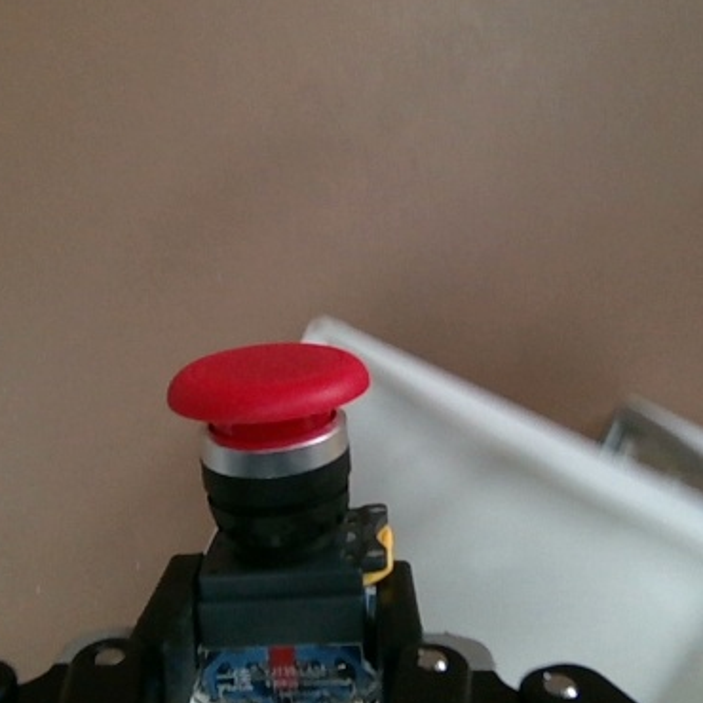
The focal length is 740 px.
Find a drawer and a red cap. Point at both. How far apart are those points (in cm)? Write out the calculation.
Drawer: pixel (586, 584), depth ≈ 28.1 cm
Red cap: pixel (268, 386), depth ≈ 13.8 cm
Difference across the image ≈ 13.7 cm
Depth difference = 28.1 − 13.8 = 14.3 cm
Straight-line distance = √(difference across the image² + depth difference²) = √(13.7² + 14.3²) = 19.8 cm
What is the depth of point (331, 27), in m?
0.38
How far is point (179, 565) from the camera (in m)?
0.15
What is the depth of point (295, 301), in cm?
39.9
